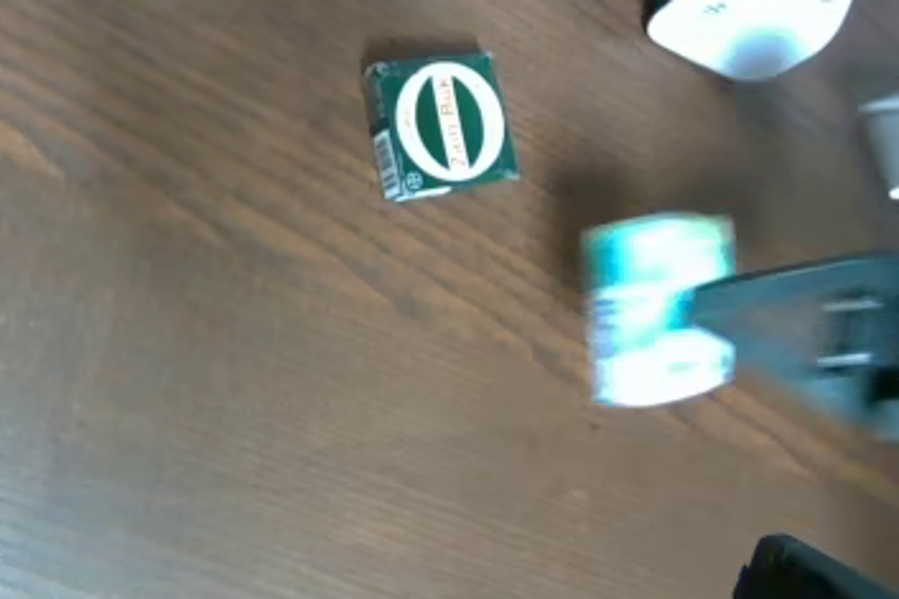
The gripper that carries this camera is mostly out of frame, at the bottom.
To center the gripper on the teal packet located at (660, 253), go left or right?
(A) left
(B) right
(B) right

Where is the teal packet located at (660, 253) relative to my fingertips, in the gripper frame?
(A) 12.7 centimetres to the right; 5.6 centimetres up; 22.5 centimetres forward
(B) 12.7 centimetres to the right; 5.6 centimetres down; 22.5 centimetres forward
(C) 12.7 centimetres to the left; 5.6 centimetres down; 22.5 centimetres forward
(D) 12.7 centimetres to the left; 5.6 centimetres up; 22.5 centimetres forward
(B) 12.7 centimetres to the right; 5.6 centimetres down; 22.5 centimetres forward

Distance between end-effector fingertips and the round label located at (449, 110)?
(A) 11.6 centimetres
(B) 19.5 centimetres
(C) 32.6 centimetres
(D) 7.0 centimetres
(C) 32.6 centimetres

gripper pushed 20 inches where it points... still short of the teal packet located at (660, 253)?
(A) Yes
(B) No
(B) No

